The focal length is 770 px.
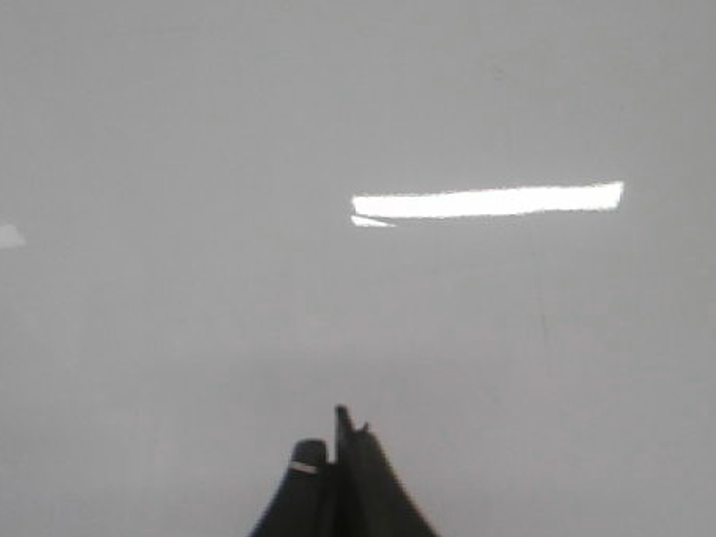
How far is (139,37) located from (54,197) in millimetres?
88

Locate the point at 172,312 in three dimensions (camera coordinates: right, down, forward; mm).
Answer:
(-89, 21, 368)

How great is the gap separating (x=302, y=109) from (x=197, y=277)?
0.308 feet

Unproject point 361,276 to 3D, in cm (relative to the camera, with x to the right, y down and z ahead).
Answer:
(0.1, 0.4, 36.1)

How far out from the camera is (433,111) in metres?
0.359

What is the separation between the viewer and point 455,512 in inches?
14.15

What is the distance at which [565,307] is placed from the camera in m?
0.354

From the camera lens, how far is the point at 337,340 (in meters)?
0.361

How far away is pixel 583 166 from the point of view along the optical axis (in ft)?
1.158

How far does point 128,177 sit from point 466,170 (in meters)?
0.161

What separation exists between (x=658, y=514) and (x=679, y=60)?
201 mm

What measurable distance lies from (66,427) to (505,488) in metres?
0.211

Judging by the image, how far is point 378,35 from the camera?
1.185 ft

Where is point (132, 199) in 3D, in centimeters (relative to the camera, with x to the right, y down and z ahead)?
(-10.8, -3.3, 37.0)

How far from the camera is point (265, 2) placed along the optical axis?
0.366m

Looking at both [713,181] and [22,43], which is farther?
[22,43]

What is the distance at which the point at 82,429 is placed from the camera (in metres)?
0.372

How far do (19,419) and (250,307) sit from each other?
0.421 feet

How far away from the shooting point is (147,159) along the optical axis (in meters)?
0.370
